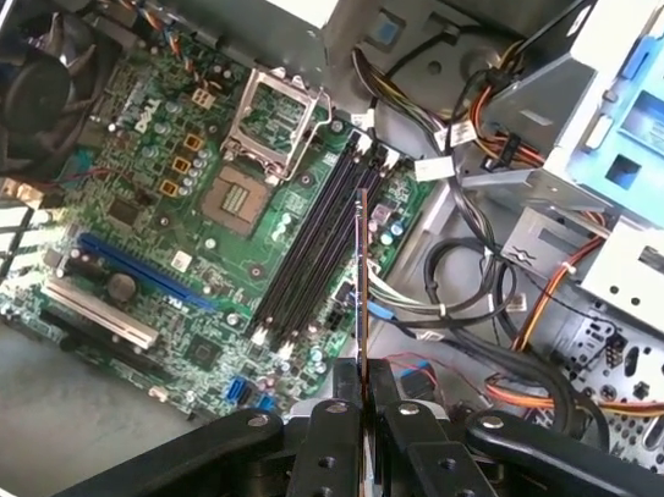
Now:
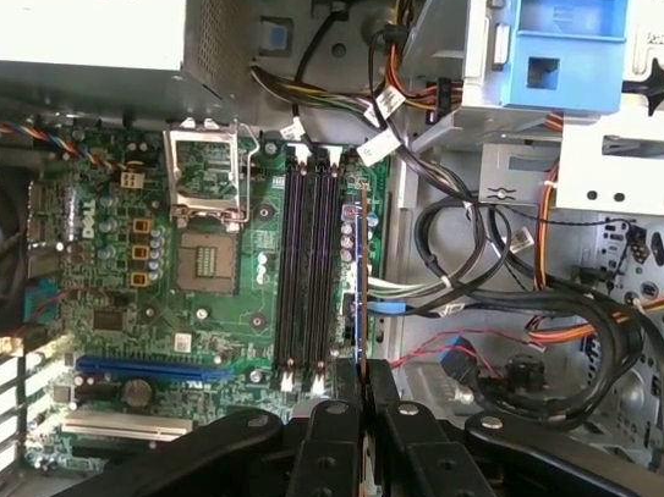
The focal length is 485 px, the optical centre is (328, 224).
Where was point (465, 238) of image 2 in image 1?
[467, 280]
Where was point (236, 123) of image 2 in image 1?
[321, 91]
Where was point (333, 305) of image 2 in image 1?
[328, 287]
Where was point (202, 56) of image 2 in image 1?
[336, 24]
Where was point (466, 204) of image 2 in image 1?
[487, 251]
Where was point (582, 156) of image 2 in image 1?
[621, 254]
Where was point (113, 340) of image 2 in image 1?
[120, 231]
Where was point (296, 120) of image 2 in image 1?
[370, 112]
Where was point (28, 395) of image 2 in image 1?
[22, 246]
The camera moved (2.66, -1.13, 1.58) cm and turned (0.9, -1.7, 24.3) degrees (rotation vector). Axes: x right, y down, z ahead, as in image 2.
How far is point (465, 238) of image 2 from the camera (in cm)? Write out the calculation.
Match in image 1: (467, 280)
Lens distortion: small
Without the rotation = (467, 280) rotated by (-0.9, 1.7, -24.3) degrees = (495, 222)
Shift in x = 495 - 465 = 30 px
Pixels from centre = 495 - 328 = 167 px
Depth = (focal length * move right - pixels from centre * move ahead) / shift = (485 * 2.66 - 167 * 1.58) / 30 = (1290.1 - 263.86) / 30 = 1026.24 / 30 = 34.2 cm
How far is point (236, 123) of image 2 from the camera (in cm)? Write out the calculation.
Match in image 1: (321, 91)
Lens distortion: small
Without the rotation = (321, 91) rotated by (-0.9, 1.7, -24.3) degrees = (283, 111)
Shift in x = 283 - 236 = 47 px
Pixels from centre = 283 - 328 = -45 px
Depth = (focal length * move right - pixels from centre * move ahead) / shift = (485 * 2.66 - (-45) * 1.58) / 47 = (1290.1 - (-71.1)) / 47 = 1361.2 / 47 = 29.0 cm
